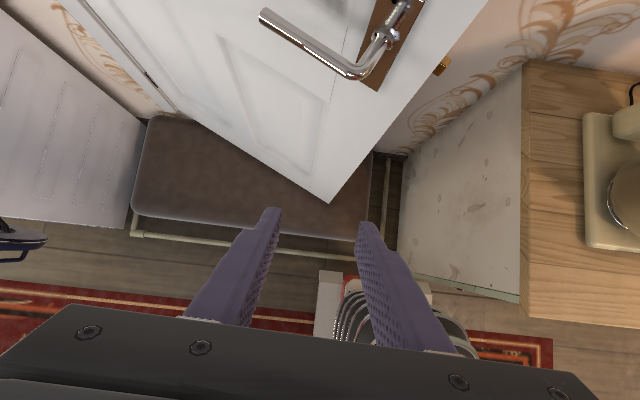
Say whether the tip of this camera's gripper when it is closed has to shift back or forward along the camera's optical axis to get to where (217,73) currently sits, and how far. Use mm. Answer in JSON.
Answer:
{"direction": "forward", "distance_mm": 464}

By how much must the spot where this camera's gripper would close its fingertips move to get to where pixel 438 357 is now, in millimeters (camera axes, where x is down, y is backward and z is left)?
(18, 133, -30)

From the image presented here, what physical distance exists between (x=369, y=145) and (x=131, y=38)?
0.716m

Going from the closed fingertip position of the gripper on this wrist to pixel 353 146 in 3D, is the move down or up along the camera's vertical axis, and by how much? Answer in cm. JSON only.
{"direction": "up", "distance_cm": 13.0}

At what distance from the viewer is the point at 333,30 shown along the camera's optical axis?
34.6 cm

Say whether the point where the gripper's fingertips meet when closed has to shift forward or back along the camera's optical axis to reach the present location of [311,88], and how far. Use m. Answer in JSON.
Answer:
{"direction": "forward", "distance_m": 0.287}

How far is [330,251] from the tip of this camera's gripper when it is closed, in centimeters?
127.5

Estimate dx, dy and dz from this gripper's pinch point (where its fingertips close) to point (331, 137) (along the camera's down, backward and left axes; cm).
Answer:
(-15.3, -42.2, -2.5)

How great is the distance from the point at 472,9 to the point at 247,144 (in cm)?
100.3

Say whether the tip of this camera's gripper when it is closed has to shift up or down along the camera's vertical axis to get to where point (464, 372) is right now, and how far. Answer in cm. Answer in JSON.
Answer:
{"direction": "down", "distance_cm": 2.0}

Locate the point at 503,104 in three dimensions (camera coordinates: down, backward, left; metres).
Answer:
(-0.256, -0.799, -0.491)

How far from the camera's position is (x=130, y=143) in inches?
52.84

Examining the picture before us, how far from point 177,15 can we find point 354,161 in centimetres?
43.5

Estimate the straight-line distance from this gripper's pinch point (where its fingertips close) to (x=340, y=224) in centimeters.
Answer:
110.8

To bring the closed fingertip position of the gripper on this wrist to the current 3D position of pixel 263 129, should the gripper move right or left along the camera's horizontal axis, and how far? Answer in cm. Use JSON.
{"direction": "left", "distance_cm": 16.4}

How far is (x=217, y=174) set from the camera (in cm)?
129.8

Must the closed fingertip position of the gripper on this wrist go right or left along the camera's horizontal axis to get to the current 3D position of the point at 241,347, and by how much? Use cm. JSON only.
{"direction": "left", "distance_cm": 1.7}

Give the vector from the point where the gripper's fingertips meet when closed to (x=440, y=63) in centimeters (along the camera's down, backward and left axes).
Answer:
(-16.8, -11.4, -13.0)

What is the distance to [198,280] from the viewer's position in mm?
1390

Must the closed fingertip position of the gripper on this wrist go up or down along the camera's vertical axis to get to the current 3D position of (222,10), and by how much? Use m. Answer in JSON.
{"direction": "up", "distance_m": 0.299}
